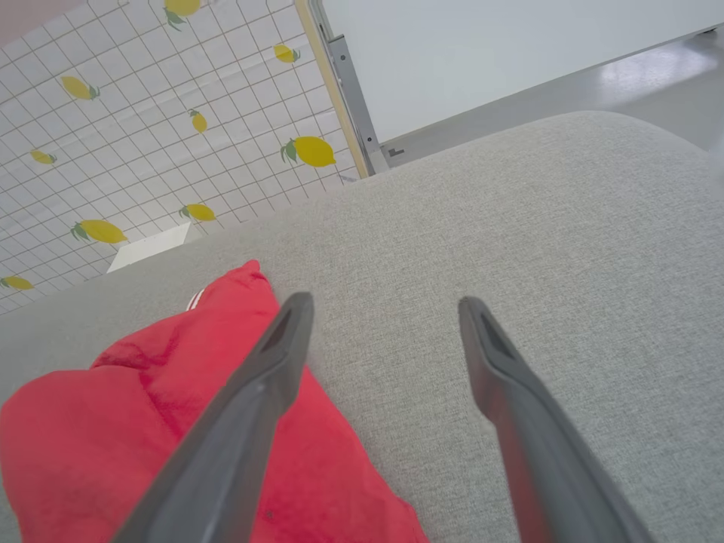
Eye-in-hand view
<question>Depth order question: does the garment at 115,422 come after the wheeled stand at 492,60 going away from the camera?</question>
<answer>no</answer>
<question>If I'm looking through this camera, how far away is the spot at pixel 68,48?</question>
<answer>I'd say 0.695 metres.</answer>
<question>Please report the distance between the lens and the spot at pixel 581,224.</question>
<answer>The spot at pixel 581,224 sits about 0.280 metres away.</answer>
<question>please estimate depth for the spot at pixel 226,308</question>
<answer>Its depth is about 0.297 metres.</answer>
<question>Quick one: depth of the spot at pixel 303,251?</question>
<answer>I'd say 0.357 metres.</answer>
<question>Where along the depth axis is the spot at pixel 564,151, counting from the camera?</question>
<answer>The spot at pixel 564,151 sits about 0.354 metres away.</answer>
